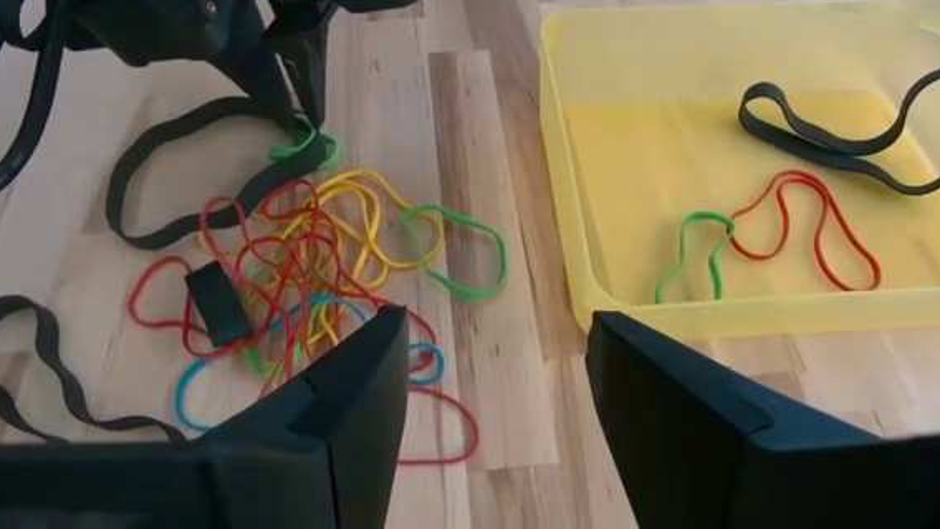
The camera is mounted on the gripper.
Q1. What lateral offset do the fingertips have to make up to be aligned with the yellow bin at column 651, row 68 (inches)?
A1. 4.5 right

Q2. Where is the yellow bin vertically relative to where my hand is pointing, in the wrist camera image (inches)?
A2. 1.4 up

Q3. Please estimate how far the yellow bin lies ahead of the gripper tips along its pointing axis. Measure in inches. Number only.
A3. 10.1

